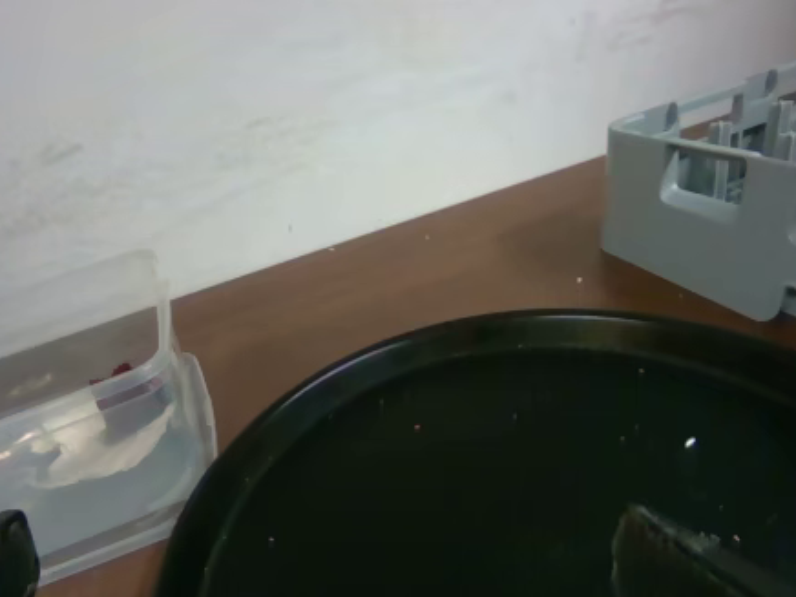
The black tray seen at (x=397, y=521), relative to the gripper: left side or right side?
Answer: It's right for the black tray seen at (x=397, y=521).
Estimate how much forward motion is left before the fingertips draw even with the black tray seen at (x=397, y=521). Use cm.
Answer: That'd be 16.3 cm.
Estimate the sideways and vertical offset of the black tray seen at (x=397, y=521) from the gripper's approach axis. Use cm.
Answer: It's 3.6 cm to the right and 15.3 cm down.
